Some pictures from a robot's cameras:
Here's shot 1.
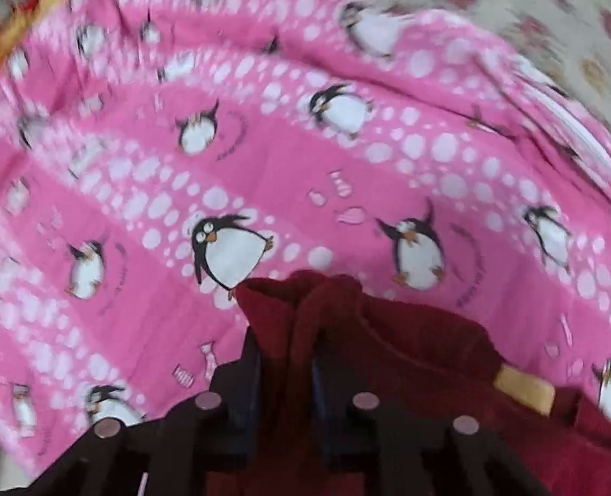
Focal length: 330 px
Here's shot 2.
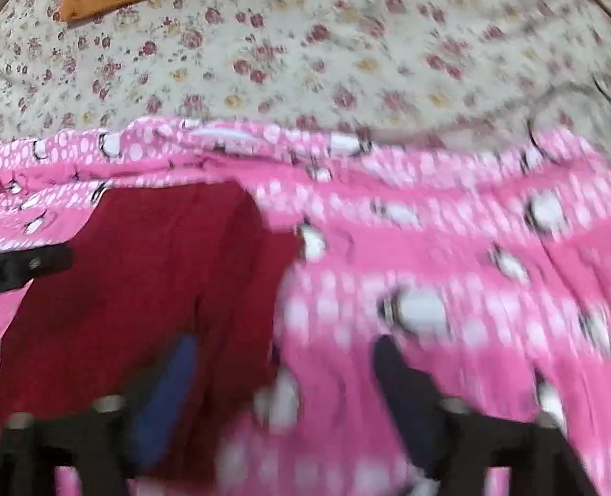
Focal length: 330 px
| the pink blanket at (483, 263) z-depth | 25.2 centimetres |
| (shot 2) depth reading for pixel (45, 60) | 40.5 centimetres |
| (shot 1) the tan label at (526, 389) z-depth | 13.9 centimetres |
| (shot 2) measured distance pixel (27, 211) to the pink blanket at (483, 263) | 59.7 centimetres |
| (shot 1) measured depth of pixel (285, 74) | 26.0 centimetres |
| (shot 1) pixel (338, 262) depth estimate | 19.6 centimetres |
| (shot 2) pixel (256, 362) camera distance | 16.8 centimetres |
